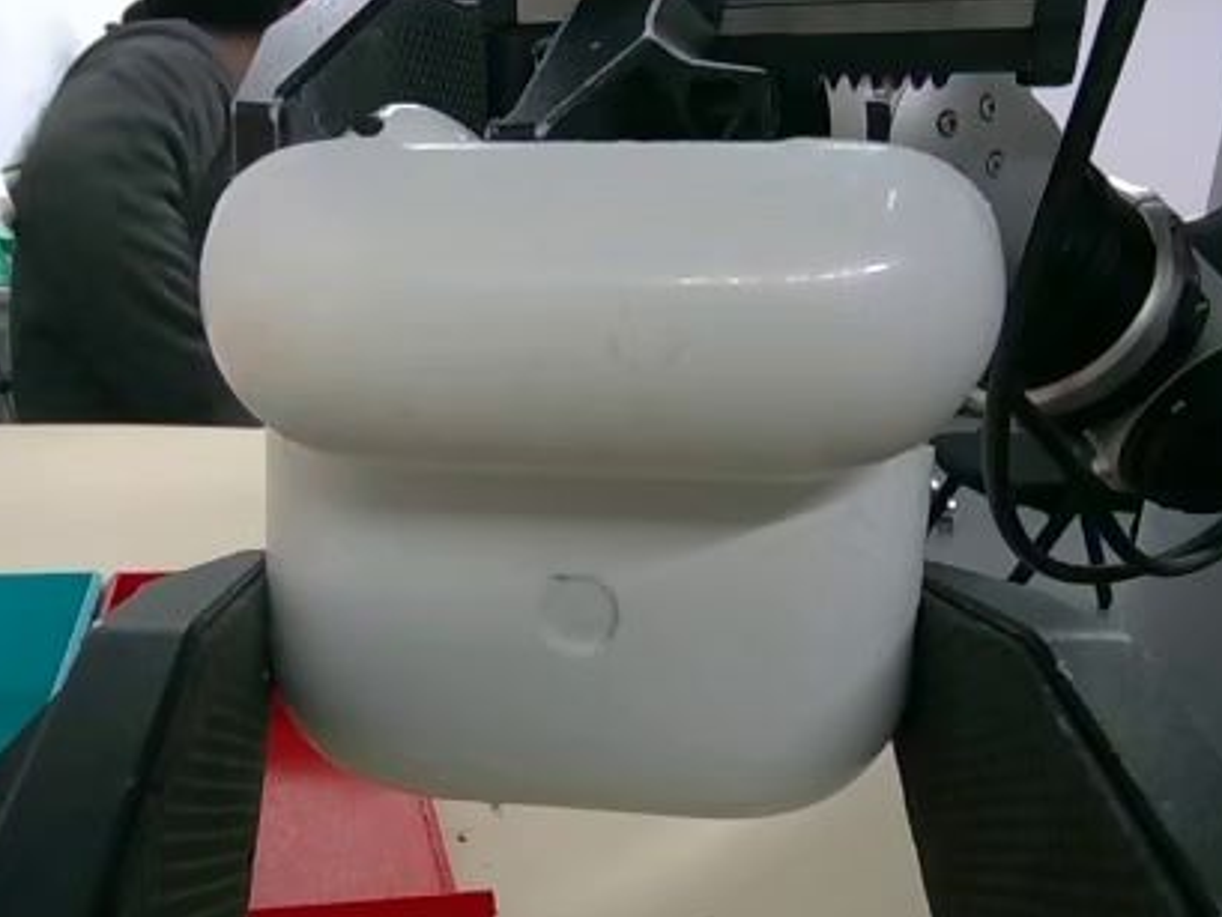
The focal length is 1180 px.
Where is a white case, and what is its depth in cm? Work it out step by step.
Location: (596, 500)
Edge pixels: (598, 807), (603, 144)
Size in pixels = sqrt((603 - 598)**2 + (807 - 144)**2) = 663 px
True size ~ 4.9 cm
Depth = focal length * true size / size in pixels = 1180 * 4.9 / 663 = 8.7 cm
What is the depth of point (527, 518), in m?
0.085
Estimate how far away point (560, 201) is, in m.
0.077
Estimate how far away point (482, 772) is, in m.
0.091
